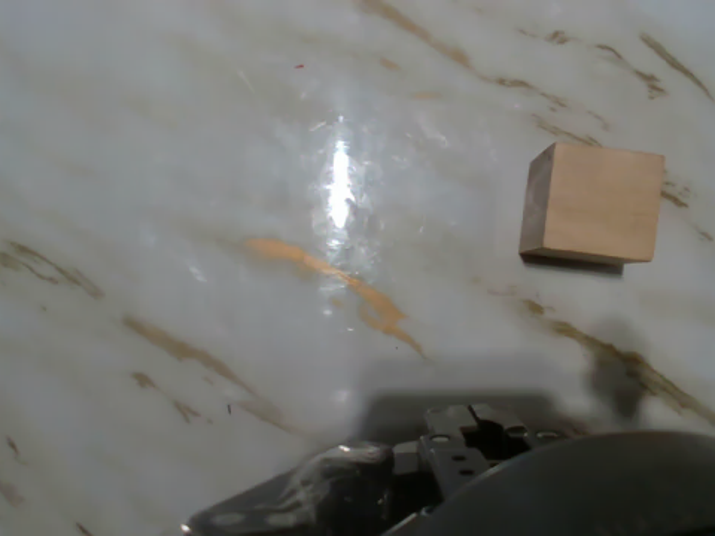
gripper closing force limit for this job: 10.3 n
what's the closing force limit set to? 10.3 n
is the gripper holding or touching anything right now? no, the gripper doesn't seem to be holding or touching any object.
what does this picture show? a view down onto a shiny white marble-patterned surface with brown and orange veins, with a plain wooden cube on the right and part of a dark gripper at the bottom.
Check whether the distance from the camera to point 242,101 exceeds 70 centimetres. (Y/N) N
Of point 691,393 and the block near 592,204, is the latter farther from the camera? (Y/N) N
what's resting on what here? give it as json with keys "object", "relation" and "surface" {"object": "wooden block", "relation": "on", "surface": "marble-patterned surface"}
